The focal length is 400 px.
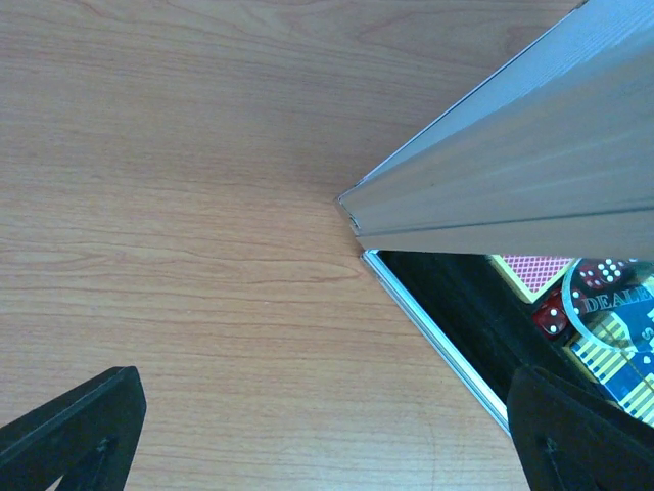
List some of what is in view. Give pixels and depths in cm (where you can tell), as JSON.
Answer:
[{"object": "blue-yellow deck", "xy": [614, 358], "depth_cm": 22.3}, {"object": "clear disc", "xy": [614, 299]}]

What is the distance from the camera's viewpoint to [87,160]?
25.2cm

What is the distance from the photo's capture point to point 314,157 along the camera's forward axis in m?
0.260

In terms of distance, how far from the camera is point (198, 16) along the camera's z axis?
0.890ft

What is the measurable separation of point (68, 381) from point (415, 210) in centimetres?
22.6

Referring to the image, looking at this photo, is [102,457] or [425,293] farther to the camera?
[425,293]

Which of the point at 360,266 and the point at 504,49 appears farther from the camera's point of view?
the point at 504,49

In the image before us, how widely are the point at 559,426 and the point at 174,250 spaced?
0.222 m

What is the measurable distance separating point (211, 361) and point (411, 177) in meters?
0.176

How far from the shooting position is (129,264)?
24.4cm

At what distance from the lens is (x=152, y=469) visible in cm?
22.7

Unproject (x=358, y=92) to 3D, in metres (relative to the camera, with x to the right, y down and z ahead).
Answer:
(0.024, -0.105, 0.269)

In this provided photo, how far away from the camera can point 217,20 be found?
0.272 meters

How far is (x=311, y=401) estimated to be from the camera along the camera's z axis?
237mm

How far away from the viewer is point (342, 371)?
0.241 m

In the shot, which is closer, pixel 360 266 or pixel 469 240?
pixel 469 240

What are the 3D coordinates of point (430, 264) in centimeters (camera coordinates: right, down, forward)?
(6.5, 1.0, 24.3)

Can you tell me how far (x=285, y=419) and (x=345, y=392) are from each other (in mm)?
39
